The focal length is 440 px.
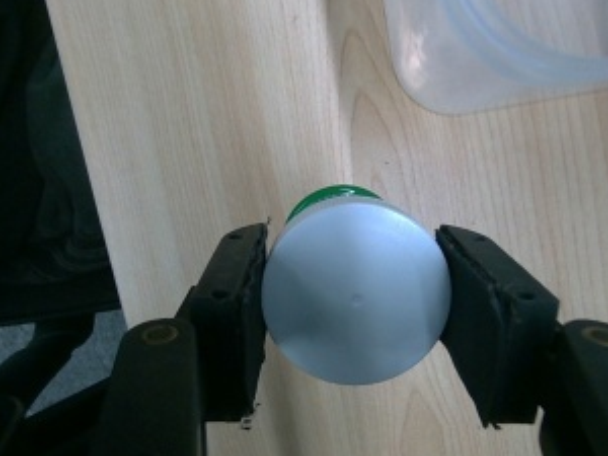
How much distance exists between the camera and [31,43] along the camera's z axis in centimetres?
27.2

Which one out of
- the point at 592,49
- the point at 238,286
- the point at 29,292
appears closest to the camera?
the point at 238,286

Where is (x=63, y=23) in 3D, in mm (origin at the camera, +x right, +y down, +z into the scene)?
(-110, -94, 203)

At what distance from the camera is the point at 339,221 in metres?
0.085

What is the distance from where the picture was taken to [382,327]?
0.087 m

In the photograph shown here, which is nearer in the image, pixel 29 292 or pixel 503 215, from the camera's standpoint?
pixel 503 215

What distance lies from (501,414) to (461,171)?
150 mm

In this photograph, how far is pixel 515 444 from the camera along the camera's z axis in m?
0.220

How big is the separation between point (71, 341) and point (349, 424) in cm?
35.9

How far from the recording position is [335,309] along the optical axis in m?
0.087

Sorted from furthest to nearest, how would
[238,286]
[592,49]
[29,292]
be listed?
1. [29,292]
2. [592,49]
3. [238,286]

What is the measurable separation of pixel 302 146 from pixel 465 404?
15.1 centimetres

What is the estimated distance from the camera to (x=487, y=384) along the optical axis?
7.4cm

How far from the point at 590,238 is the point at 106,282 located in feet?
1.132

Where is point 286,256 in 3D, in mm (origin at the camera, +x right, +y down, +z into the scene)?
(-3, 6, 86)

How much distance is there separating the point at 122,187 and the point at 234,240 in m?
0.136

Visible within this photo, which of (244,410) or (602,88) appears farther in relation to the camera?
(602,88)

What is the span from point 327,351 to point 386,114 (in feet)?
0.469

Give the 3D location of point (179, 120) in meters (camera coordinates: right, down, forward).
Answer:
(-0.058, -0.050, 0.206)

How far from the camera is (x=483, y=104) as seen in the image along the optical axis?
202mm

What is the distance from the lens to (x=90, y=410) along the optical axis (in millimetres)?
66

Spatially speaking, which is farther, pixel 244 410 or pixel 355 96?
pixel 355 96

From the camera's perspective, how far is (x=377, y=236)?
3.35 inches
